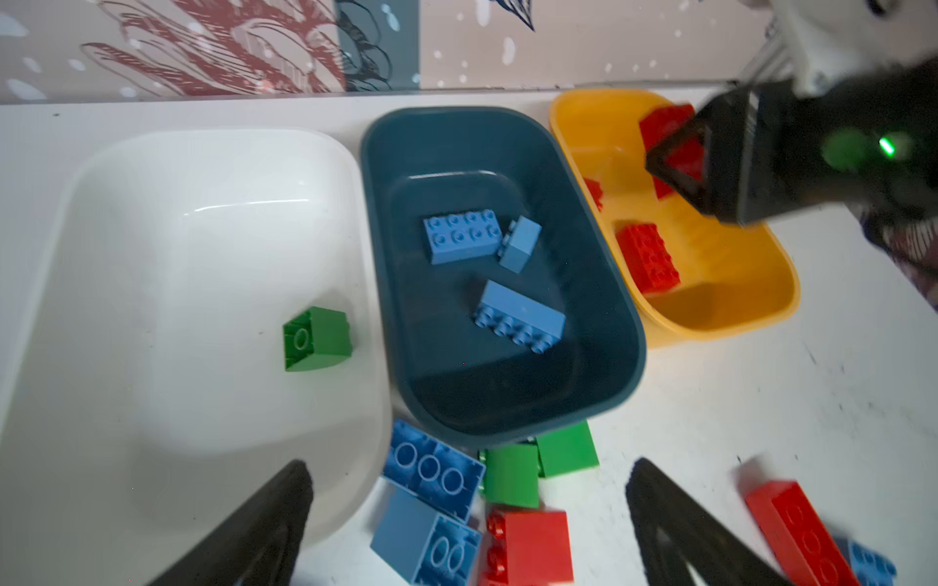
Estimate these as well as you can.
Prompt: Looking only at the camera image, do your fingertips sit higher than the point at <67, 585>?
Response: yes

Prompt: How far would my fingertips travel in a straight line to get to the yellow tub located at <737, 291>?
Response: about 33.2 cm

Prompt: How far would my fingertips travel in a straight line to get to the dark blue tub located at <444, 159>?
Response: about 27.1 cm

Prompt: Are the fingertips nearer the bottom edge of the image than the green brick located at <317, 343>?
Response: yes

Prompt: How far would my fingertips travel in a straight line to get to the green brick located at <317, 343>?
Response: about 14.8 cm

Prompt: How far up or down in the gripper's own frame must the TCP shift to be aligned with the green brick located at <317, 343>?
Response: 3.6 cm down

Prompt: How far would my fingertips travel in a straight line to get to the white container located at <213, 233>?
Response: about 27.2 cm

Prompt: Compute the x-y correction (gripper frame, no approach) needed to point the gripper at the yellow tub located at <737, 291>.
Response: 25.5 cm right, 5.4 cm down

